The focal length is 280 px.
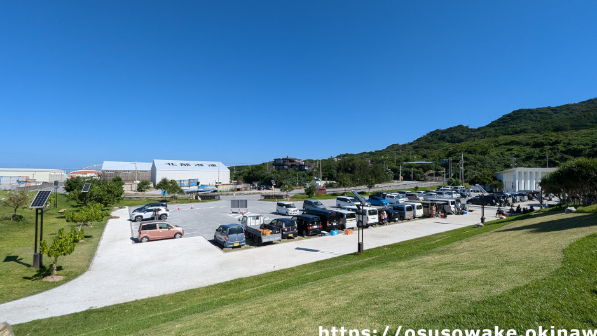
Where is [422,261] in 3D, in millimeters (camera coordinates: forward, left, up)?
(10736, -4768, -3600)

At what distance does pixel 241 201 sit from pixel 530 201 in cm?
4408

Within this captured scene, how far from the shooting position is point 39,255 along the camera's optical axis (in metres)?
13.6

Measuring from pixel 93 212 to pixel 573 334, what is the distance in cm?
2713

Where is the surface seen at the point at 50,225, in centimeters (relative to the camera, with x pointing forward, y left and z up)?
(2423, 2083, -489)

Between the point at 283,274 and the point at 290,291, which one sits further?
the point at 283,274

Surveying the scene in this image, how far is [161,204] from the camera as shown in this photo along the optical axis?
35098mm

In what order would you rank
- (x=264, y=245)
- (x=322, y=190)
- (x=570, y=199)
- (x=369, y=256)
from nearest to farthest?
(x=369, y=256), (x=264, y=245), (x=570, y=199), (x=322, y=190)

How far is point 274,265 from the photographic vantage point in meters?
14.0

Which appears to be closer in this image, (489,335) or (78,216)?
(489,335)

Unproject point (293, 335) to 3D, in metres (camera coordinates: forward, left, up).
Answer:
(4.84, 0.08, -2.87)

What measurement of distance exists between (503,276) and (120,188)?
44428 mm

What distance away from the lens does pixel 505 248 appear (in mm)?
9913

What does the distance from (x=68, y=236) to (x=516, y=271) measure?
647 inches

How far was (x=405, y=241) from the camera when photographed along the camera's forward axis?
1867 centimetres

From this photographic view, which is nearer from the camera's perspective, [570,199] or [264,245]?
[264,245]

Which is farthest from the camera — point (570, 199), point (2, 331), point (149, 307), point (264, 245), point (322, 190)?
point (322, 190)

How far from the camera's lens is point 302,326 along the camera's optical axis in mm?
5149

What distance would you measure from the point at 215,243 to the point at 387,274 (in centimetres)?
1284

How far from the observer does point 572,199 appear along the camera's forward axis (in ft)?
99.0

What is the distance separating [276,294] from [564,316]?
6750mm

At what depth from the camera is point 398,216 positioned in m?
26.4

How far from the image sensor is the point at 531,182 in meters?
58.3
